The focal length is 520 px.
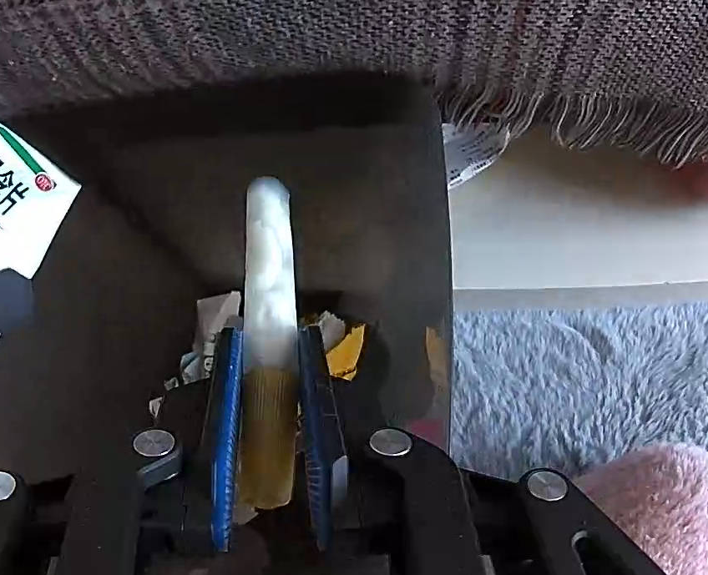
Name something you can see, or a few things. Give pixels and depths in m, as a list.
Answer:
- slim tube (270,307): 0.120 m

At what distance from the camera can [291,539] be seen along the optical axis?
4.86 inches

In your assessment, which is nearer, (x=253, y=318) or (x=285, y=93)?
(x=253, y=318)

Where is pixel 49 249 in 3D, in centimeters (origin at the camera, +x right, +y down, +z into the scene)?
(-10.5, -1.1, 15.6)

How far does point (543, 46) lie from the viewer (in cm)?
12.9

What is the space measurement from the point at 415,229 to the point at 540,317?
252mm

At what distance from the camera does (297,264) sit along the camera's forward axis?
14.5cm

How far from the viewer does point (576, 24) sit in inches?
4.68

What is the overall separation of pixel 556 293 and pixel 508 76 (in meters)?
0.227

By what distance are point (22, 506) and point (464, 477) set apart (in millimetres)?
68

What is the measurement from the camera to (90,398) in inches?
5.51

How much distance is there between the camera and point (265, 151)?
15.7 cm

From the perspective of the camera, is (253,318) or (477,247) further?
(477,247)

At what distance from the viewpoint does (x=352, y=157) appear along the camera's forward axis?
153mm

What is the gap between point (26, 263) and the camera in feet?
0.415

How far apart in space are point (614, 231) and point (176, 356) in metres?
0.306

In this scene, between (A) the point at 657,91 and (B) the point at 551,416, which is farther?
(B) the point at 551,416

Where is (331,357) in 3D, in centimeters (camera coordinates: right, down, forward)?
(-0.5, 1.8, 13.3)
